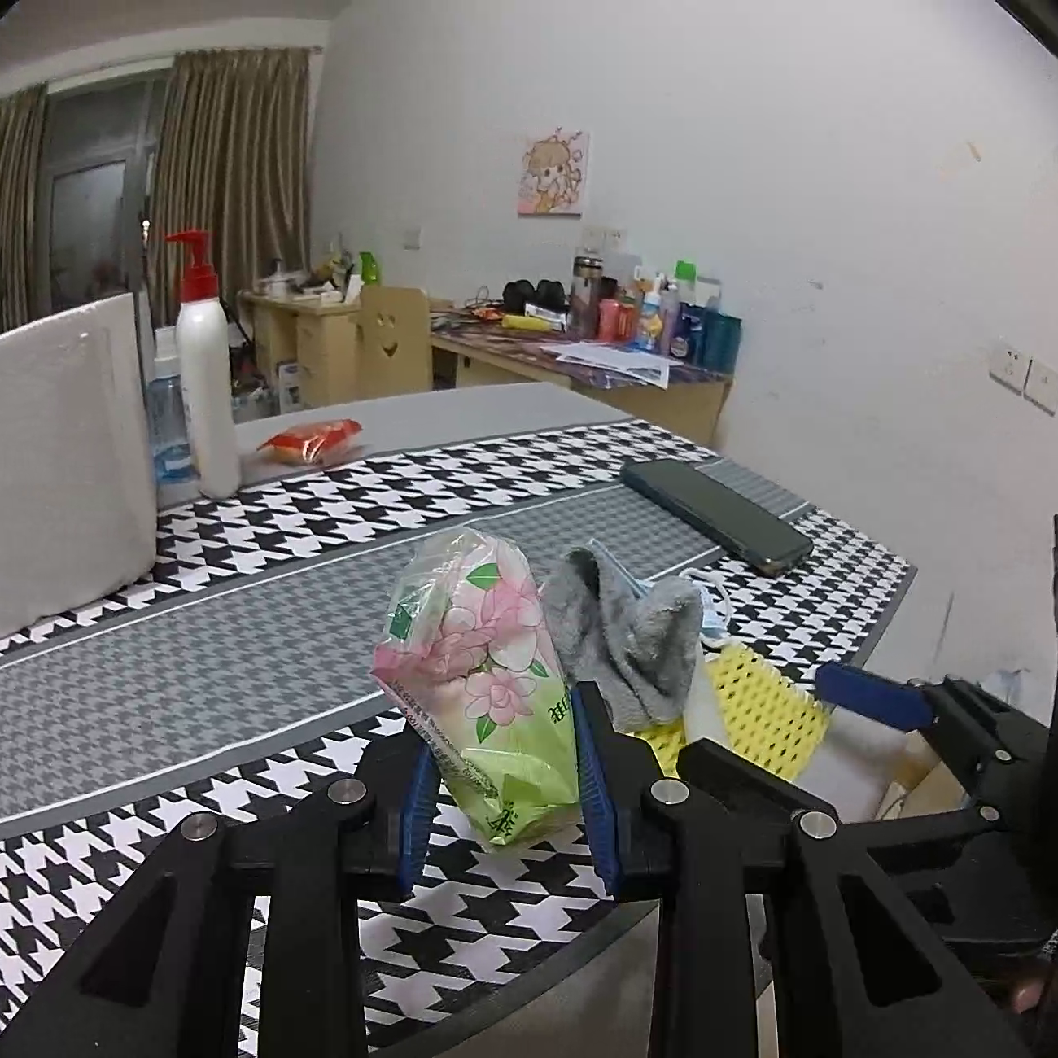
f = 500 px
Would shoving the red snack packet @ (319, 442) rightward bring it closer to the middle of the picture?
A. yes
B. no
A
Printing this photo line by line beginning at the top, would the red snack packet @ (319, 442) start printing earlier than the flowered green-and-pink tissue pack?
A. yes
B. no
A
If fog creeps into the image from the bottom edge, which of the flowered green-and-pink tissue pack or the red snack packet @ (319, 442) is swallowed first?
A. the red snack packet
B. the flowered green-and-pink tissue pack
B
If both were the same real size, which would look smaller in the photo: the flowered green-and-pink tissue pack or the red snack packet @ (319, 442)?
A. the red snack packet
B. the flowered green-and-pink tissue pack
A
